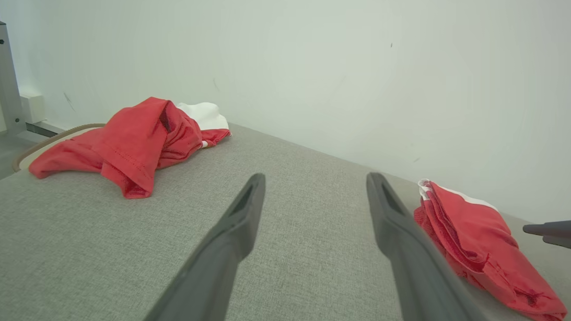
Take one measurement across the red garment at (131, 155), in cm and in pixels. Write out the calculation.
Actual span ~ 9.8 cm
Edge pixels: (111, 118), (151, 193)
Apparent span = sqrt((151 - 111)**2 + (193 - 118)**2) = 85 px
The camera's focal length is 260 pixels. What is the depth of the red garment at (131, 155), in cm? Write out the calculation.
Depth = focal length * actual span / apparent span = 260 * 9.8 / 85 = 30.0 cm
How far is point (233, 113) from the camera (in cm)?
71.4
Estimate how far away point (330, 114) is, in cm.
68.2
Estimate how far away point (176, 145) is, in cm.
32.8
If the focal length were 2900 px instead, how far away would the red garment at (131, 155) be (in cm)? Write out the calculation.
Depth = focal length * actual span / apparent span = 2900 * 9.8 / 85 = 334.4 cm
